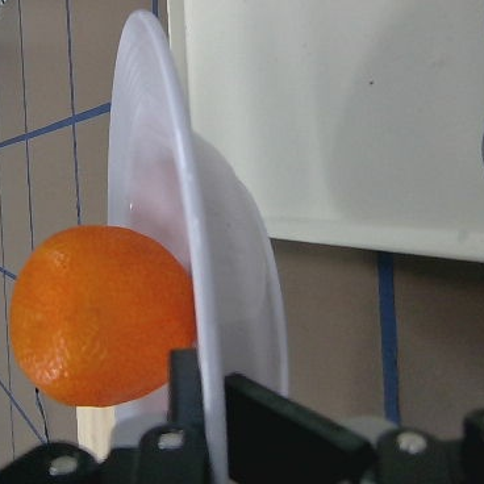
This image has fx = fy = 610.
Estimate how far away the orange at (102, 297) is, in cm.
21.8
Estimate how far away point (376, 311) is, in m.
0.308
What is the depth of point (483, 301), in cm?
25.4
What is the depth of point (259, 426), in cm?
12.1
